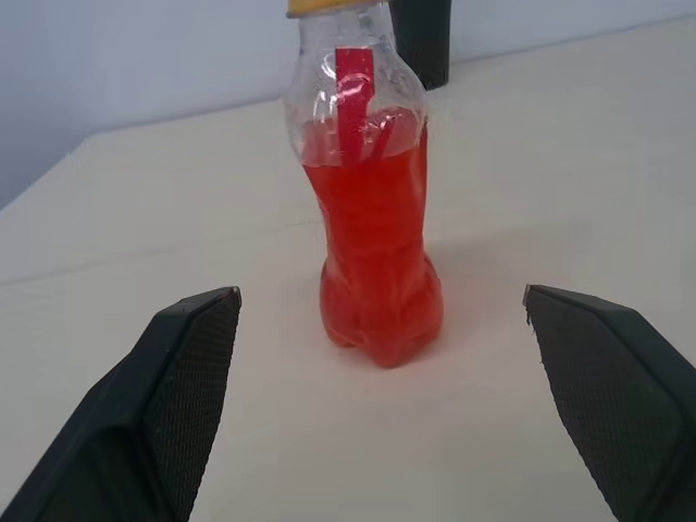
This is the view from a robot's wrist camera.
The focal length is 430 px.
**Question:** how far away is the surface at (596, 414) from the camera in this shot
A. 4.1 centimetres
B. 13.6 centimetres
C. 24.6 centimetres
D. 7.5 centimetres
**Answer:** D

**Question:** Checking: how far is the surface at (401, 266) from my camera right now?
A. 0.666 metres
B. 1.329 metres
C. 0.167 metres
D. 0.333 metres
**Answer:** C

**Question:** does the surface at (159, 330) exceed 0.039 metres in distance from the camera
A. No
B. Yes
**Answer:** B

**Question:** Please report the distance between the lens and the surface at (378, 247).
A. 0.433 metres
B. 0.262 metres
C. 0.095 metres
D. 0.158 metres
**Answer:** D

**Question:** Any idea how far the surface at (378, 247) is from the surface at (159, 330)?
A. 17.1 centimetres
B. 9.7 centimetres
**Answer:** B

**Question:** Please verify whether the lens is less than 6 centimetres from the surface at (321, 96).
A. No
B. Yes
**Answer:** A

